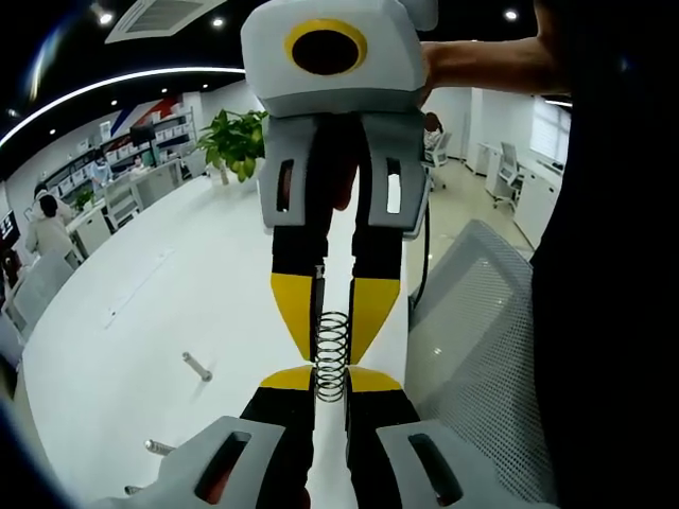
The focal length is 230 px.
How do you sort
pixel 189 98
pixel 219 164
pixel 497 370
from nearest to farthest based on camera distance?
pixel 497 370 → pixel 219 164 → pixel 189 98

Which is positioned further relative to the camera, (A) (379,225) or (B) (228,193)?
(B) (228,193)

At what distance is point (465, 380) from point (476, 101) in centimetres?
495.9

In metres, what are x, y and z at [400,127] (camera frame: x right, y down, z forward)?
(0.033, -0.067, 0.091)

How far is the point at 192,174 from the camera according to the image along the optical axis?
1173 mm

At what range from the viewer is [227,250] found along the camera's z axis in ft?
1.546

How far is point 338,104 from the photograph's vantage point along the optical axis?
8.7 centimetres

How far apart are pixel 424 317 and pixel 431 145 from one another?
9.051 feet

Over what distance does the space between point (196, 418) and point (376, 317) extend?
0.270 metres

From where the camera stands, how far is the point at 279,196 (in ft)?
0.339

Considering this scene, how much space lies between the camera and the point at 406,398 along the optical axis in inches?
2.81

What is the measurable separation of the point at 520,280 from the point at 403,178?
184 millimetres

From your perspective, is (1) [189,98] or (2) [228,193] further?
(1) [189,98]

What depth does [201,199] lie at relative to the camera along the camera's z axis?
780 millimetres

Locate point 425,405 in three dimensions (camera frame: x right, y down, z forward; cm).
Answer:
(11.1, 16.9, 21.4)

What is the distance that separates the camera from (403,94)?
0.074 m

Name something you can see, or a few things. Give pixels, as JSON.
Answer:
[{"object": "mesh chair", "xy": [477, 339]}, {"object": "spring", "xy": [332, 356]}]

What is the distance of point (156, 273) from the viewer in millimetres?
418
